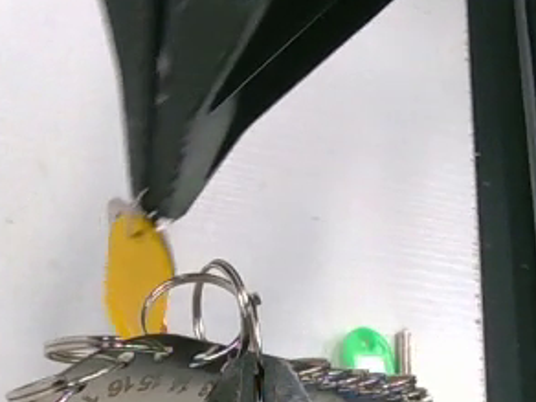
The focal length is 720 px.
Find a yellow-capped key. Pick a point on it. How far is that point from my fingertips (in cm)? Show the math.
Where the fingertips would meet: at (258, 375), depth ≈ 14.9 cm
Yellow-capped key: at (142, 267), depth ≈ 18.4 cm
Ahead = object depth - fingertip depth = 18.4 - 14.9 = 3.5 cm
Right of the fingertips ≈ -3.0 cm
Down from the fingertips ≈ -2.4 cm
Distance = sqrt(ahead^2 + right^2 + down^2) = sqrt(3.5^2 + (-3.0)^2 + (-2.4)^2) = 5.2 cm
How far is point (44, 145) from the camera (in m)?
0.299
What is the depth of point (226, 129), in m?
0.164
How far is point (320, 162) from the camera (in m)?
0.315
